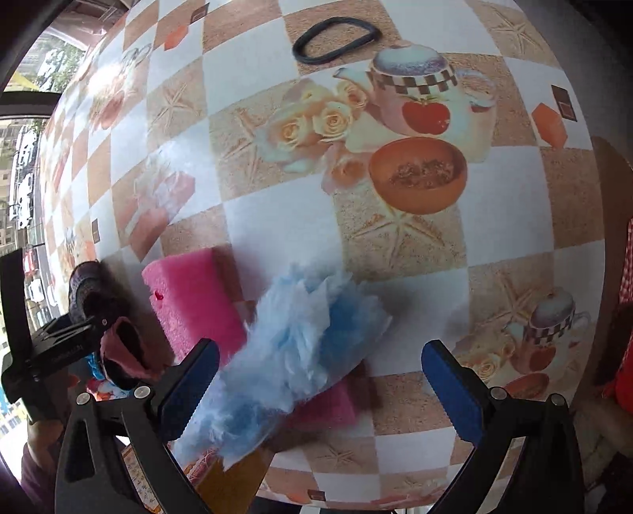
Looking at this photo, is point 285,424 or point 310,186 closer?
point 310,186

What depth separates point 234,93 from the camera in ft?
0.389

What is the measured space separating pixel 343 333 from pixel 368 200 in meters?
0.068

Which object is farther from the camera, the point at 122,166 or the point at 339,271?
the point at 122,166

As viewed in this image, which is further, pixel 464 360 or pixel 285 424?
pixel 285 424

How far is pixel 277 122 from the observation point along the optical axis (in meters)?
0.119

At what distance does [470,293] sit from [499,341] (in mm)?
42

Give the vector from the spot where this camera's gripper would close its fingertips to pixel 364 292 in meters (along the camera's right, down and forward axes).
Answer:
(0.024, -0.024, 0.001)

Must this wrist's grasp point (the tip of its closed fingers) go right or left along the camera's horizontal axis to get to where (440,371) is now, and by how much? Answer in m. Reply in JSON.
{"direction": "right", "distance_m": 0.050}

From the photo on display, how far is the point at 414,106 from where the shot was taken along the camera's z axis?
0.329ft

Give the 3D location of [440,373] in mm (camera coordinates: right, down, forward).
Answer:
(51, 43, 87)

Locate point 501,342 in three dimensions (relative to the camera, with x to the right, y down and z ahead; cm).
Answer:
(11.4, 4.6, 11.7)

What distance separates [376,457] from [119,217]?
31.2 centimetres

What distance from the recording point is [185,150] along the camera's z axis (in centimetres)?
13.5

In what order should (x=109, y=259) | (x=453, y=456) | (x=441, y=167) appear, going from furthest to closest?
(x=109, y=259)
(x=453, y=456)
(x=441, y=167)

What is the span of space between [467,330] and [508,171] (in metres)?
0.095

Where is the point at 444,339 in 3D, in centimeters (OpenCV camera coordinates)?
(7.3, 4.0, 12.6)

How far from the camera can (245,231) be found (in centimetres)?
13.8

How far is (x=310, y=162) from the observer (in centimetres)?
12.1

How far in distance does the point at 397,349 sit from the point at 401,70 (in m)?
0.162

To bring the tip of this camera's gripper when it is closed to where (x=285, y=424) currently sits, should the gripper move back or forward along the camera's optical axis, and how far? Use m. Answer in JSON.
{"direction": "forward", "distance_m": 0.041}

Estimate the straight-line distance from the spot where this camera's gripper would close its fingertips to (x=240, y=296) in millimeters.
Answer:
59

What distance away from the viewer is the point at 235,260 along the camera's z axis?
0.473ft

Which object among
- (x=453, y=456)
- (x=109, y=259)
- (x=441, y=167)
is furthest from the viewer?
(x=109, y=259)

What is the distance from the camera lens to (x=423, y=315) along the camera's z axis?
12.6 cm

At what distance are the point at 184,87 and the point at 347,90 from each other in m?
0.124

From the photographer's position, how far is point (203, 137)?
0.130 meters
